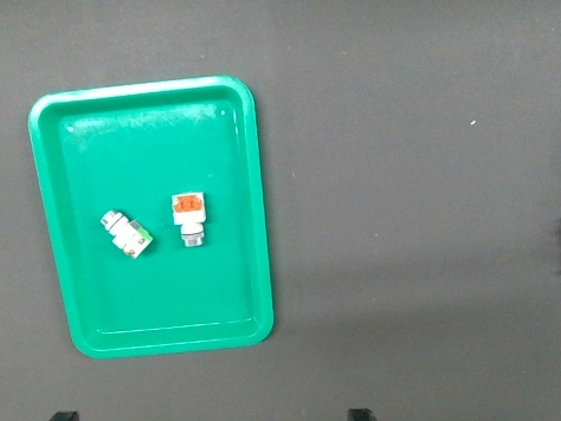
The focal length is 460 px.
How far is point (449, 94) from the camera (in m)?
0.547
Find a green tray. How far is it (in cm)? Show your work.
Pixel: (118, 149)
Endpoints: (138, 84), (165, 352)
Apparent size = √((165 - 138)² + (352 - 84)²) = 269 px
Actual size ≈ 33.1 cm
Distance from the camera = focal length · actual size / apparent size = 460 · 33.1 / 269 = 56.6 cm
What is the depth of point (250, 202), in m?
0.551
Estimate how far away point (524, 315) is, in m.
0.617
